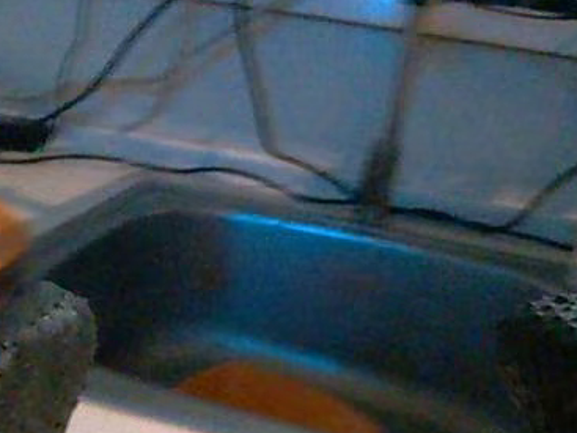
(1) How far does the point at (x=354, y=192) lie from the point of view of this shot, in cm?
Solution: It's roughly 73.3 cm from the lens.
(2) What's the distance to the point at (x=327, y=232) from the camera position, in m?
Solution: Depth: 0.675 m.
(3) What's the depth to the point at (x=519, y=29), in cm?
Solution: Looks like 65.1 cm.
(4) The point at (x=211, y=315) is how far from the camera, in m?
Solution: Somewhere near 0.693 m.
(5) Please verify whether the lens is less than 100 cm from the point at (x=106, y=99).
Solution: yes
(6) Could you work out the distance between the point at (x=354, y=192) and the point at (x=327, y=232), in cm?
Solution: Roughly 8.0 cm.
